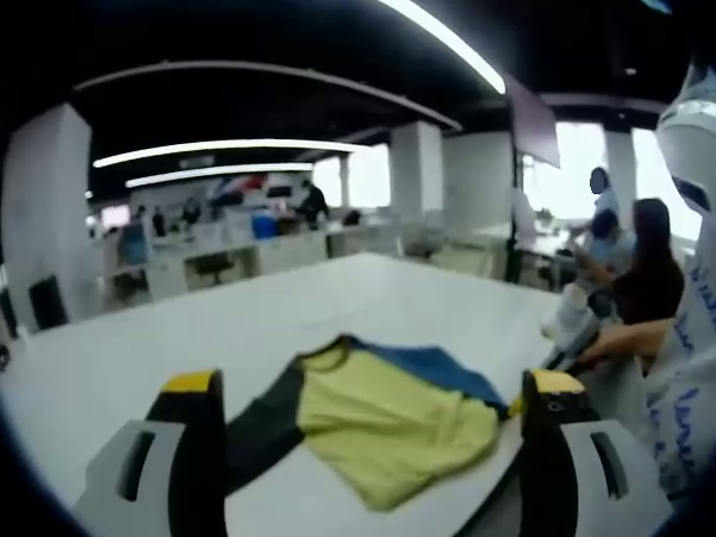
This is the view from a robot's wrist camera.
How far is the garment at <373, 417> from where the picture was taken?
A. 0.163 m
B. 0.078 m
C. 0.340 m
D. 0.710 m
C. 0.340 m
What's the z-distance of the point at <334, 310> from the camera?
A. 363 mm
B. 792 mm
B. 792 mm
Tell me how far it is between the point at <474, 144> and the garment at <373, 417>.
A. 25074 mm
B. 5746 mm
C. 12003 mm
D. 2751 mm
B. 5746 mm
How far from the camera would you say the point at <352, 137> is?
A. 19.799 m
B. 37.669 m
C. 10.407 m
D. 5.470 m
D. 5.470 m
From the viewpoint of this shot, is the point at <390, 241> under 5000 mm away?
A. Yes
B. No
A. Yes
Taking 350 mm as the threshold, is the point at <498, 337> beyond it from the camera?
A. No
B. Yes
B. Yes
